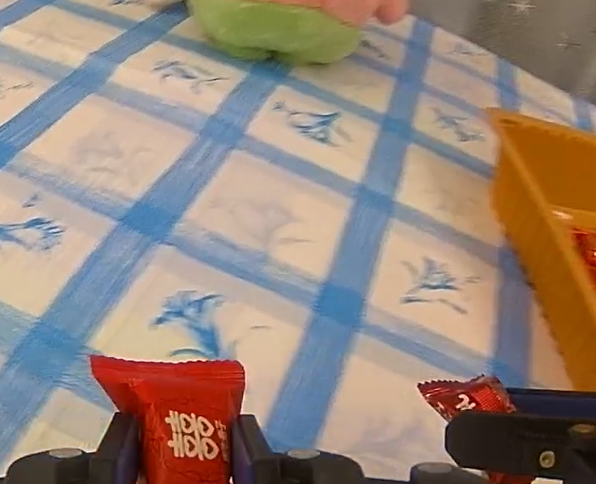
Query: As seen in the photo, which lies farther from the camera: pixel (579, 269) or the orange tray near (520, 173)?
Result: The orange tray near (520, 173) is more distant.
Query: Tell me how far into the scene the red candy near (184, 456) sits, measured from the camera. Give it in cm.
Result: The depth is 13.3 cm.
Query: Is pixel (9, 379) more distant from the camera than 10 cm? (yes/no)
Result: yes
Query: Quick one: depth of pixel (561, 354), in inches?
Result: About 14.9 in from the camera.
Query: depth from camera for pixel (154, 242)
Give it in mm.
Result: Approximately 339 mm.
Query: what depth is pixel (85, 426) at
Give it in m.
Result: Somewhere near 0.247 m.
